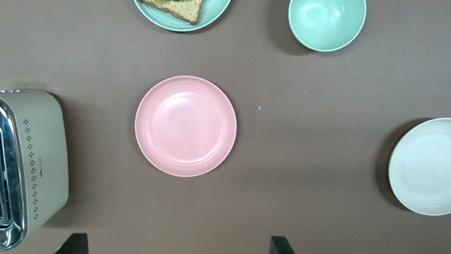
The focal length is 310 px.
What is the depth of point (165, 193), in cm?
64.8
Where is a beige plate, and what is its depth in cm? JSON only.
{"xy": [425, 167], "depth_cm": 60.6}
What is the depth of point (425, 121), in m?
0.61
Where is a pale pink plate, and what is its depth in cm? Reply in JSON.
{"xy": [186, 125], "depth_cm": 62.4}
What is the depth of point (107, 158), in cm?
63.9
